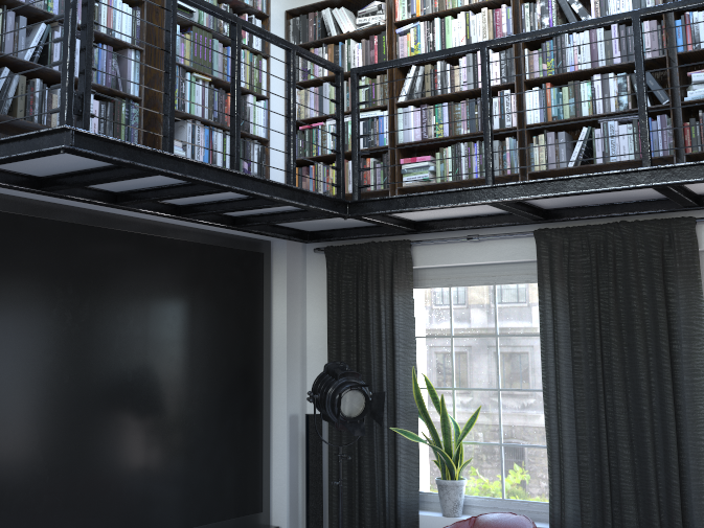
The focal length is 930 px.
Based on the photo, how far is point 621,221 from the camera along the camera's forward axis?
558cm

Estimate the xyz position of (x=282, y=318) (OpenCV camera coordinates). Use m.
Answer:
(-0.49, 0.38, 6.59)

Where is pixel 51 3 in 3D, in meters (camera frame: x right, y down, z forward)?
(-1.51, -1.30, 4.48)

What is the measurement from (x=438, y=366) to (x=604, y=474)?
132cm

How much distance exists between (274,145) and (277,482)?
2341mm

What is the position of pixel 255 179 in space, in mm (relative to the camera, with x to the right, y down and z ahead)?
(-500, -440, 4782)

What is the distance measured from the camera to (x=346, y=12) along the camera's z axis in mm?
6544

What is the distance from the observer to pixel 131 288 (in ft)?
17.8

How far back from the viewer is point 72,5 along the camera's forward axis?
3.74 metres

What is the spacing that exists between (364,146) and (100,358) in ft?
7.55

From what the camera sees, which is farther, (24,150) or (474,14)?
(474,14)

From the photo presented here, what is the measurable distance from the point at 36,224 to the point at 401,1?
2.96m

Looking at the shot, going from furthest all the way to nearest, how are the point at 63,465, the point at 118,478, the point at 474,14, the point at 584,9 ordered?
the point at 474,14 → the point at 584,9 → the point at 118,478 → the point at 63,465

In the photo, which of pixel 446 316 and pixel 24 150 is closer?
pixel 24 150

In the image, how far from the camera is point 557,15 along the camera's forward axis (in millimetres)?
5714

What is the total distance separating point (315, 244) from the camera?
6802 mm

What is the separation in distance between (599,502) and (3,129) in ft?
12.7

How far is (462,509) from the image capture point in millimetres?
6198

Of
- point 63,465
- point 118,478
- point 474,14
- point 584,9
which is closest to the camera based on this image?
point 63,465

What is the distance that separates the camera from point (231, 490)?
6125 millimetres

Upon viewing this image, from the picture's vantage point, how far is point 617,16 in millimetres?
4825

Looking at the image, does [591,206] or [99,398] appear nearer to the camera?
[99,398]

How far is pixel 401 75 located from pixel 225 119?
4.43ft
